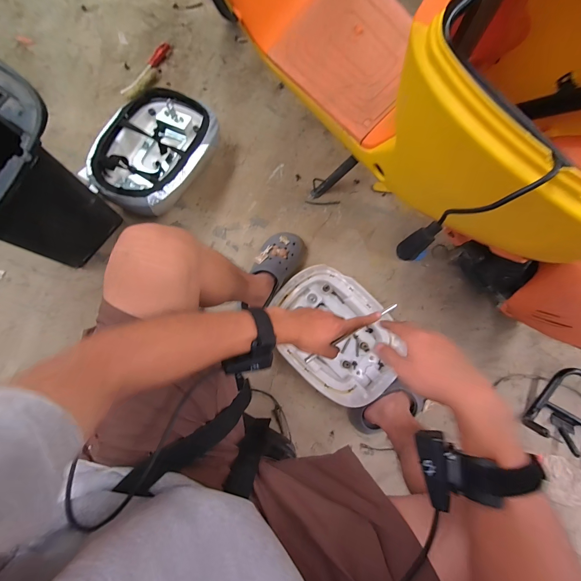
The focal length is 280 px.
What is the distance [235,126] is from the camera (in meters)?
0.86

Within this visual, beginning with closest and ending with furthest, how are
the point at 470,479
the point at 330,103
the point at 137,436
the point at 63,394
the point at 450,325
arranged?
the point at 63,394 → the point at 470,479 → the point at 137,436 → the point at 330,103 → the point at 450,325

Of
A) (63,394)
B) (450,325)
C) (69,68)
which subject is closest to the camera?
(63,394)

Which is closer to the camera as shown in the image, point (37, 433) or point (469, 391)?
point (37, 433)

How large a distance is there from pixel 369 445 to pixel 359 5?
3.305 ft

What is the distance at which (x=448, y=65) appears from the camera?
0.27 m

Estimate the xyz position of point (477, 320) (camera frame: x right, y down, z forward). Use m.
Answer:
(0.506, 0.082, 0.750)

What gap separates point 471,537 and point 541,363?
0.69 metres

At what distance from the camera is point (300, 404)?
2.362 feet

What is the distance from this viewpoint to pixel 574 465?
0.69 meters

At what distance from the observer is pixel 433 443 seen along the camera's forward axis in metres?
0.30

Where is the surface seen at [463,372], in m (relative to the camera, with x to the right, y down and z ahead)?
(0.171, 0.081, 0.272)

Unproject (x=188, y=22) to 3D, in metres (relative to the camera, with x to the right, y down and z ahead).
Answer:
(-0.339, -0.895, 0.923)

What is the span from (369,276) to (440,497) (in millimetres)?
571

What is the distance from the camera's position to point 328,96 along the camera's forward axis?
0.63m

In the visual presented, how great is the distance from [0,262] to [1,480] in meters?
0.84

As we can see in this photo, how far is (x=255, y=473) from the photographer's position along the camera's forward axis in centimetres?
38.6

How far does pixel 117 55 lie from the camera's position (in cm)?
88.5

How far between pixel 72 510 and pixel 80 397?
7.28 inches

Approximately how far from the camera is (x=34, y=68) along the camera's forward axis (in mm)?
844

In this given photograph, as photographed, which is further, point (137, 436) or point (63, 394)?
point (137, 436)

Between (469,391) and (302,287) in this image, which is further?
(302,287)

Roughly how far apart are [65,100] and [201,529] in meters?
1.17
